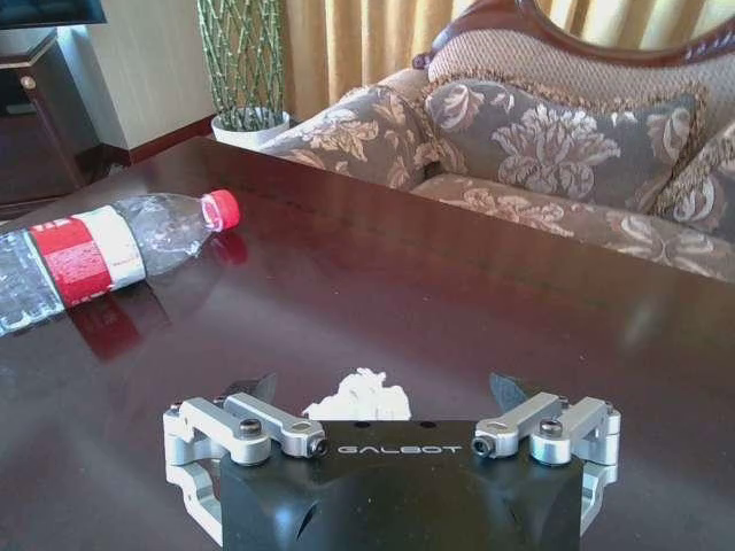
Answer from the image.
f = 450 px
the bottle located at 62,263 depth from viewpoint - 292 millimeters
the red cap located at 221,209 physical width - 28 millimeters
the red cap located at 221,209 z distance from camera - 370 millimeters
